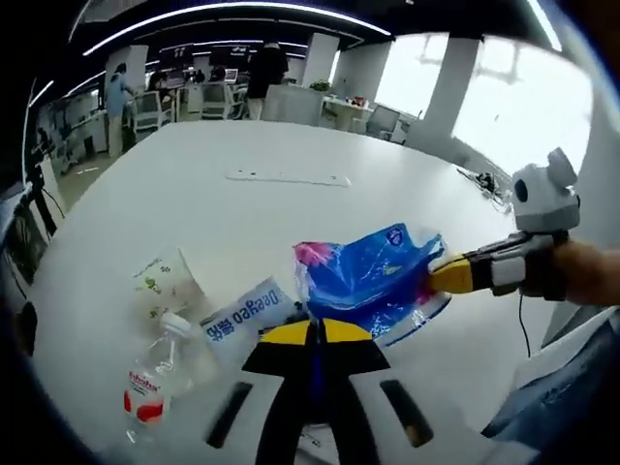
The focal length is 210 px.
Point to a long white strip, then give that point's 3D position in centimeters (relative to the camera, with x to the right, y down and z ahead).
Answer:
[287,176], at (-6.9, -12.4, 45.9)

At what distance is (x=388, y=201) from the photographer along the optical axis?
0.472m

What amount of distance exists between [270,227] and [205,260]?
0.117 meters

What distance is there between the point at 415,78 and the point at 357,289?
3.881 m

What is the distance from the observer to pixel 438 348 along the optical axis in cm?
20.6

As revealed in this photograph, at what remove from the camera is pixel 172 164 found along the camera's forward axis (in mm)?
423

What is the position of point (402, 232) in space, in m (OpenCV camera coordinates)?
(0.085, 0.003, 0.191)

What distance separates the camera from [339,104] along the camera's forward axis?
2822 millimetres

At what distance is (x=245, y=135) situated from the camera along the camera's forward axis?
653mm

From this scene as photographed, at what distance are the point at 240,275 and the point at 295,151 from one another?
18.28 inches

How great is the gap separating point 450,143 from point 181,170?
2829 millimetres

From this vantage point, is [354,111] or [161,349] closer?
[161,349]

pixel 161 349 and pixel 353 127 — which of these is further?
pixel 353 127

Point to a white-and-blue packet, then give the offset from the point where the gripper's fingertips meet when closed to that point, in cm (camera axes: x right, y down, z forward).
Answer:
[244,318], offset (-7.2, 4.0, 6.3)

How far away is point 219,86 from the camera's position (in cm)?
185.5

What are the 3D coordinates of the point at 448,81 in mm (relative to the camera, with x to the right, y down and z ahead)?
(1844, -2086, 1845)

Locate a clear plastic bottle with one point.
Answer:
(157, 376)

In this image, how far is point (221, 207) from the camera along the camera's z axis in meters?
0.333

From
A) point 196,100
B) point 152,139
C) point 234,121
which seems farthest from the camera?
point 196,100

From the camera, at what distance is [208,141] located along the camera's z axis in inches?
22.10
